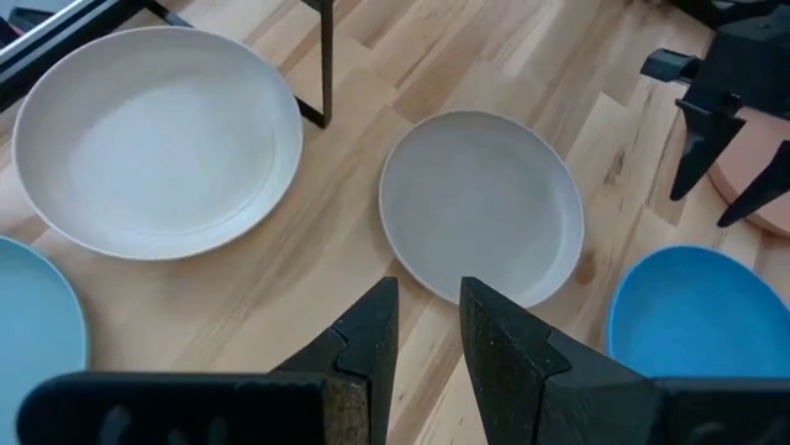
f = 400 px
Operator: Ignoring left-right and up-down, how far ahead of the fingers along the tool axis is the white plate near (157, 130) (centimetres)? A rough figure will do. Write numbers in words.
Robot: Twenty-four centimetres
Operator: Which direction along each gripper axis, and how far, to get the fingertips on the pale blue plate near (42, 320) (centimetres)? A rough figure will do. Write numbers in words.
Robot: Left: twenty-five centimetres, then down: ten centimetres, then forward: thirteen centimetres
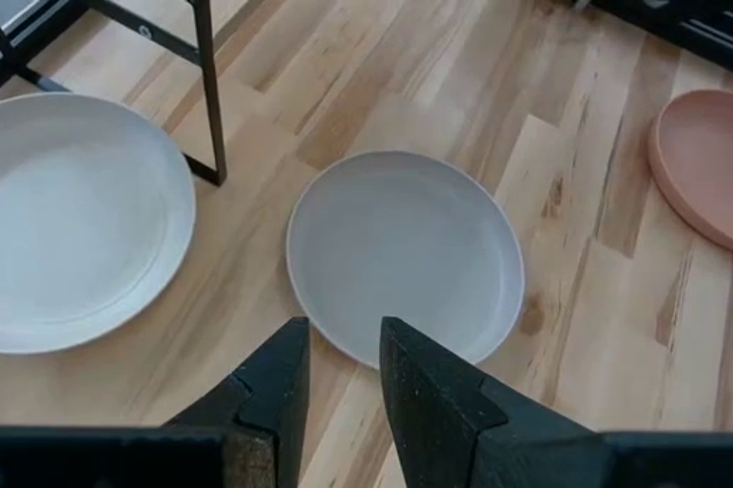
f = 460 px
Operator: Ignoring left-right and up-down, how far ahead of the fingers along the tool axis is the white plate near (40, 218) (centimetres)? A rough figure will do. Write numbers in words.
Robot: Twenty-three centimetres
